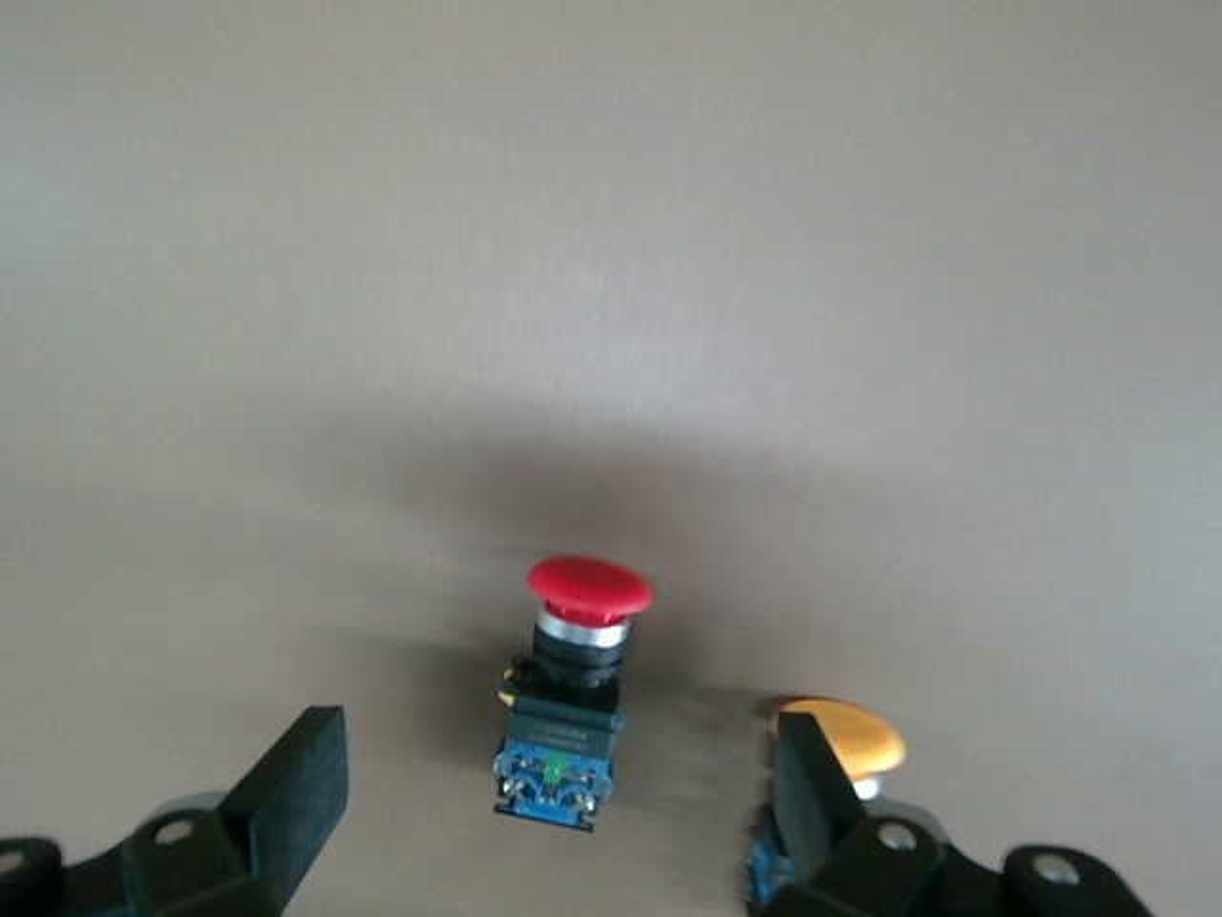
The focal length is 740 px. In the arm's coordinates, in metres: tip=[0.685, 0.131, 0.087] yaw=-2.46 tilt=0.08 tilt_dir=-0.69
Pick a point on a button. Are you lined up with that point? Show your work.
Button: pixel (575, 711)
Going straight down, the gripper lands at: (581, 652)
Error right in the image ≈ -0.002 m
Error up in the image ≈ -0.019 m
Image right, in the arm's axes = (cos(yaw), sin(yaw)) = (cos(-2.46), sin(-2.46)) = (-0.777, -0.630)
Image up, in the arm's axes = (-sin(yaw), cos(yaw)) = (0.630, -0.777)
Move = error right * image right + error up * image up = -0.002 * (-0.777, -0.630) + (-0.019) * (0.630, -0.777) = (-0.010, 0.016) m
New position = tip + move = (0.685, 0.131) + (-0.010, 0.016) = (0.675, 0.147) m
Distance to move = sqrt((-0.010)^2 + 0.016^2) = 0.019 m
Lined up (within 0.02 m)? 0.019 < 0.02, so yes
